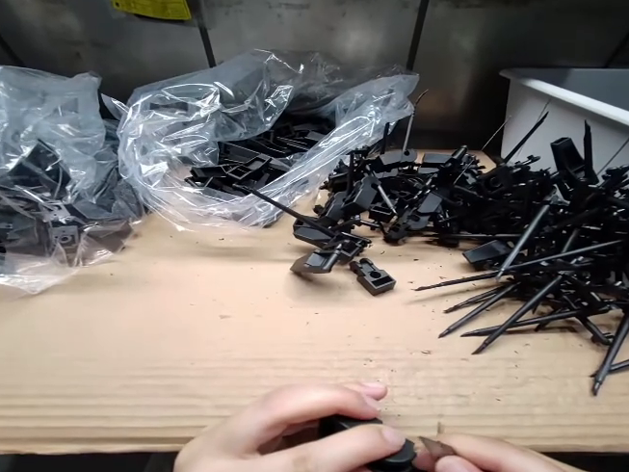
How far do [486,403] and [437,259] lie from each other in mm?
139

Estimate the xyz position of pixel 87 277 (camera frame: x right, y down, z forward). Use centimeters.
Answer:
(-17.4, 4.4, 23.8)

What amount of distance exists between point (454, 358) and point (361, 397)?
0.304 ft

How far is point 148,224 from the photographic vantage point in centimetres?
29.8

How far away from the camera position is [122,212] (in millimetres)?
252

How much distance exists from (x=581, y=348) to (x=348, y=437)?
0.180 metres

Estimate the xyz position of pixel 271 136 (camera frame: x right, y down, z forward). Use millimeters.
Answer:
(-51, -157, 399)

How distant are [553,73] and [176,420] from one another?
1.967 feet

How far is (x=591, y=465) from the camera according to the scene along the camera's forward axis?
148 millimetres

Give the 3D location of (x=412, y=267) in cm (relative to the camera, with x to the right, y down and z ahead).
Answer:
(8.0, 3.5, 24.3)

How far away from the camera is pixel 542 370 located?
168mm

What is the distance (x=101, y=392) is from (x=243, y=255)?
14.8 centimetres

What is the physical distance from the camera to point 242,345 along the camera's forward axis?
0.185 meters

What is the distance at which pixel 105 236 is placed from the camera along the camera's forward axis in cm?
25.2

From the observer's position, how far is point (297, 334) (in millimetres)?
192

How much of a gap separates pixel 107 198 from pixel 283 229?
143mm

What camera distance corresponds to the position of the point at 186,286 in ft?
0.752

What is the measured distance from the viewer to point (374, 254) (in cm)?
25.9
